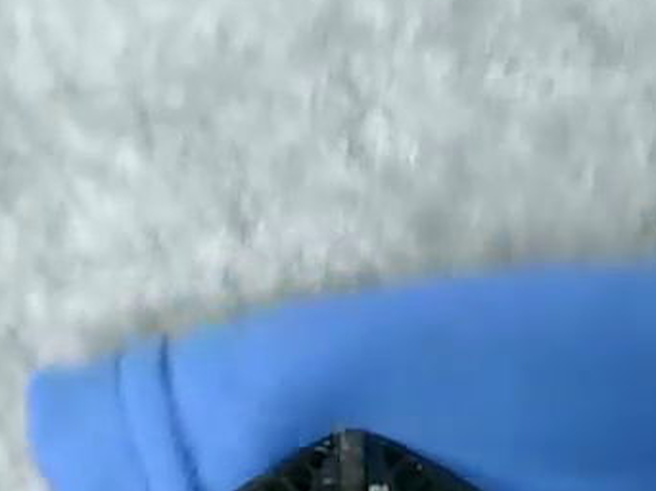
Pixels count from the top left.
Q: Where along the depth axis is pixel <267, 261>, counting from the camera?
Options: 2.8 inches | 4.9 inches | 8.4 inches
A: 4.9 inches
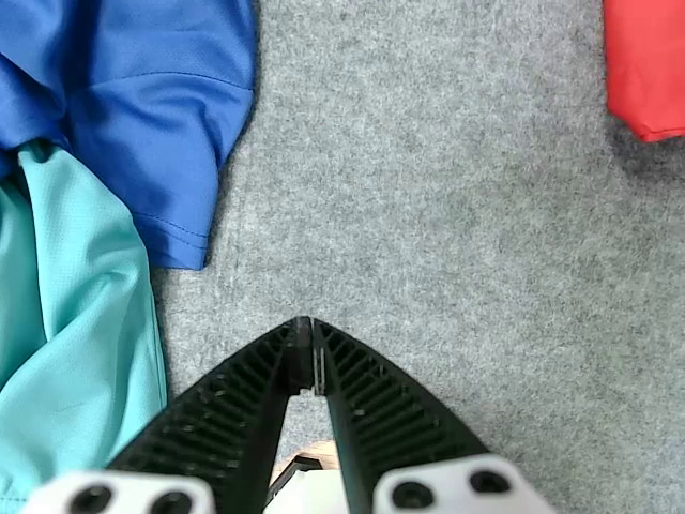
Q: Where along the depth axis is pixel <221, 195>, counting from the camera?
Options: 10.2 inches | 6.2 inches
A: 10.2 inches
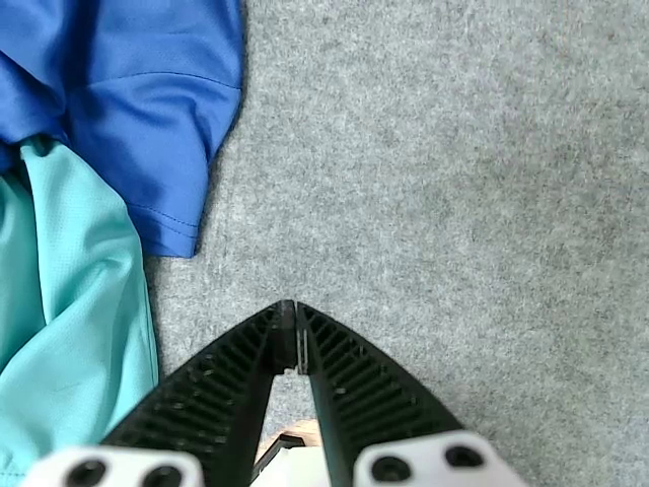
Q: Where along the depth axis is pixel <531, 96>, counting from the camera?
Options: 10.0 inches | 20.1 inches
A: 10.0 inches
